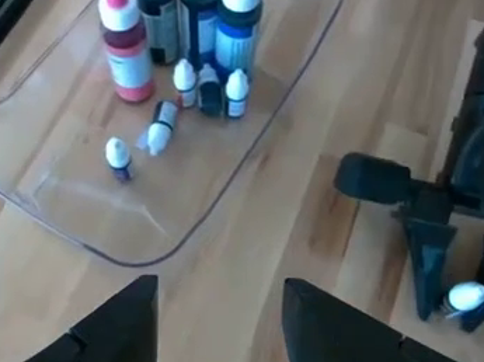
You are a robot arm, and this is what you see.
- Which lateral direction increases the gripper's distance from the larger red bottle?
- right
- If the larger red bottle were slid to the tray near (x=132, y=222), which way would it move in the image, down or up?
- down
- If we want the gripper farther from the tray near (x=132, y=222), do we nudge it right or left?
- right
